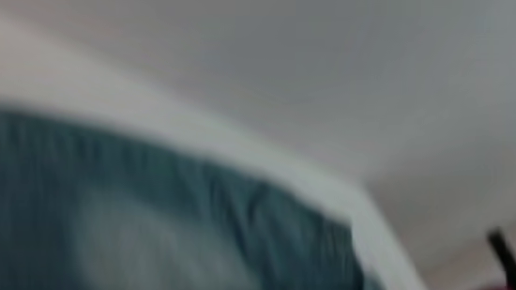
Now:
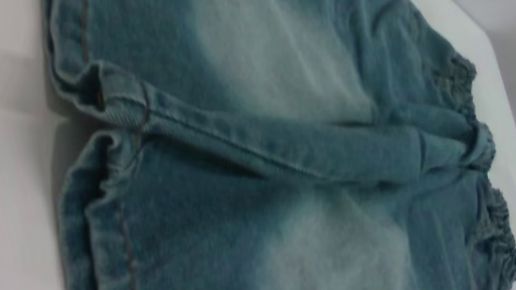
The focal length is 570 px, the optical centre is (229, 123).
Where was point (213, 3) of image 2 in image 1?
[96, 241]
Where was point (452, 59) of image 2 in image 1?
[328, 226]
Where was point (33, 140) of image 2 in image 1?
out of view
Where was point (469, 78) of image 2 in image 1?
[349, 237]
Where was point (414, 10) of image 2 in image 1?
[284, 195]
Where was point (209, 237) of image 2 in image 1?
out of view
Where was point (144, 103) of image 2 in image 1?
out of view
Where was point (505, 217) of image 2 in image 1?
out of view
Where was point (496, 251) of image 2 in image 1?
out of view
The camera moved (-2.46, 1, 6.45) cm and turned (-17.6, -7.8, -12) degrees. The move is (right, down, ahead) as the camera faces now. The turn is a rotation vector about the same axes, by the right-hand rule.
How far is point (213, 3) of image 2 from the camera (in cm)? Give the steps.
In image 1: (96, 241)
Lens distortion: small
With the camera's turn undone = (96, 241) rotated by (17.6, 7.8, 12) degrees = (174, 43)
Disparity in y = 43 - 3 = 40 px
Pixels from centre = 43 - 123 = -80 px
Depth = (focal length · move down - pixels from centre · move ahead) / disparity = (570 · 1 - (-80) · 6.45) / 40 = (570 - (-516)) / 40 = 1086 / 40 = 27.1 cm
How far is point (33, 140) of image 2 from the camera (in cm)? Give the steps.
In image 1: out of view, so can't triangulate
Estimated depth ≈ 18.4 cm
